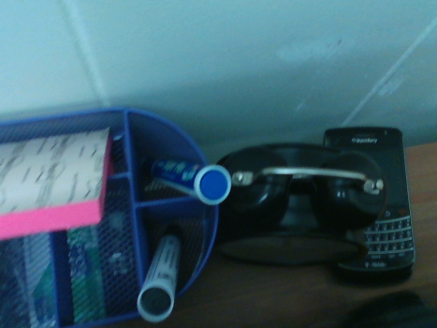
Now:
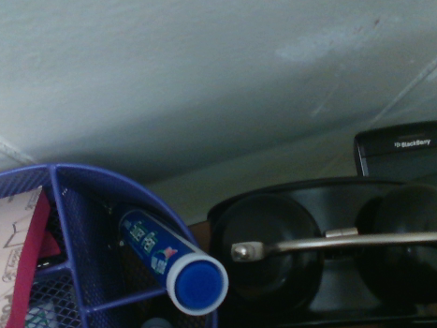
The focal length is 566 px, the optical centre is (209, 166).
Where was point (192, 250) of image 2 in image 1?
[211, 165]
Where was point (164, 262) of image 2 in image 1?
[193, 172]
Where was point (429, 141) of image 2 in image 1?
[376, 140]
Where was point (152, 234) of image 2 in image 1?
[183, 162]
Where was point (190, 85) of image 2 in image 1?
[220, 67]
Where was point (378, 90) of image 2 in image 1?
[343, 96]
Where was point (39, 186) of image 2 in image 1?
[108, 127]
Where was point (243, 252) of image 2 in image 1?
[240, 177]
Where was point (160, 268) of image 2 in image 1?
[189, 176]
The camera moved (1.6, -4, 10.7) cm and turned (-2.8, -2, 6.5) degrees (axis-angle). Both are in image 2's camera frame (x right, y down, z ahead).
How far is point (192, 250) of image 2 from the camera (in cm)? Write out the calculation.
Match in image 1: (211, 165)
Lens distortion: small
Without the rotation = (211, 165) rotated by (2.8, 2, -6.5) degrees = (229, 136)
Shift in y = 136 - 250 = -114 px
Pixels from centre = 136 - 166 = -30 px
Depth = (focal length * move down - pixels from centre * move ahead) / shift = (566 * (-4) - (-30) * 10.7) / (-114) = (-2264 - (-321)) / (-114) = -1943 / (-114) = 17.0 cm
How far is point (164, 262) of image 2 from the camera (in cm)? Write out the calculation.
Match in image 1: (193, 172)
Lens distortion: small
Without the rotation = (193, 172) rotated by (2.8, 2, -6.5) degrees = (212, 145)
Shift in y = 145 - 262 = -117 px
Pixels from centre = 145 - 166 = -21 px
Depth = (focal length * move down - pixels from centre * move ahead) / shift = (566 * (-4) - (-21) * 10.7) / (-117) = (-2264 - (-224.7)) / (-117) = -2039.3 / (-117) = 17.4 cm
